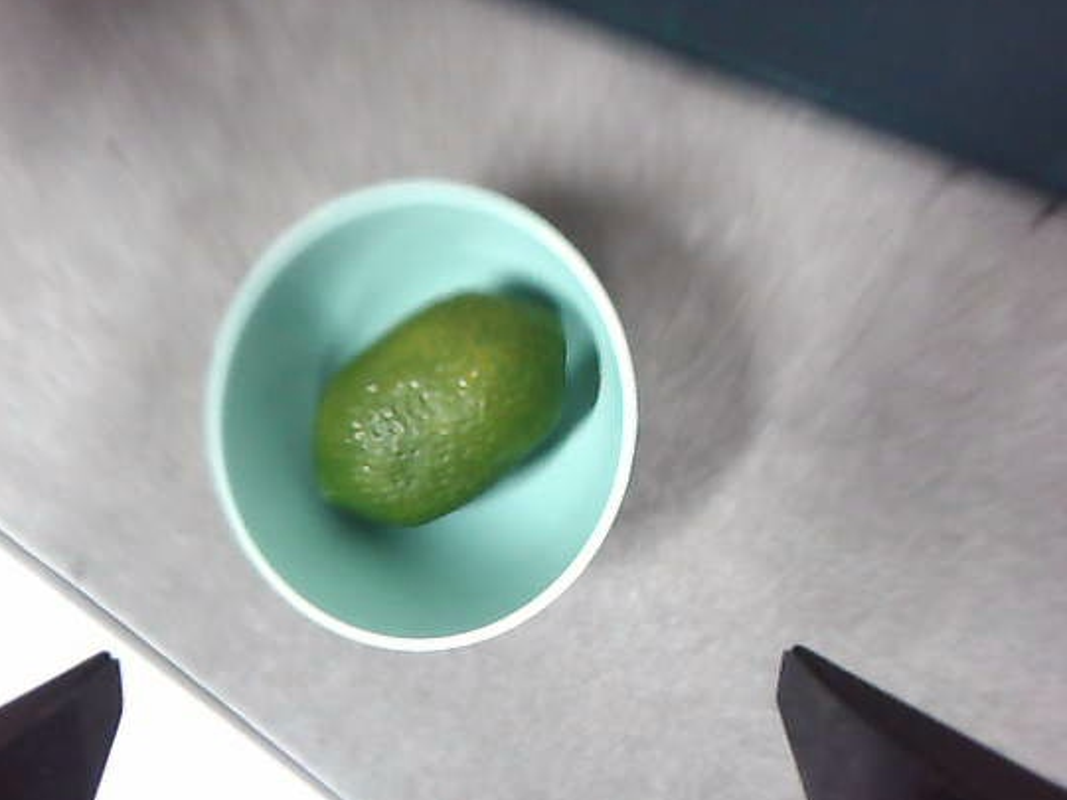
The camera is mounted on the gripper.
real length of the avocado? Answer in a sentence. In the real world, the longest dimension of the avocado is about 83 millimeters.
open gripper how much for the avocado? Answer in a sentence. Width-wise, the avocado comes in at 52 millimeters.
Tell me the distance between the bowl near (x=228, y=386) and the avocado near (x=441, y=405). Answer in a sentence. A straight line from the bowl to the avocado would be 69 millimeters long.
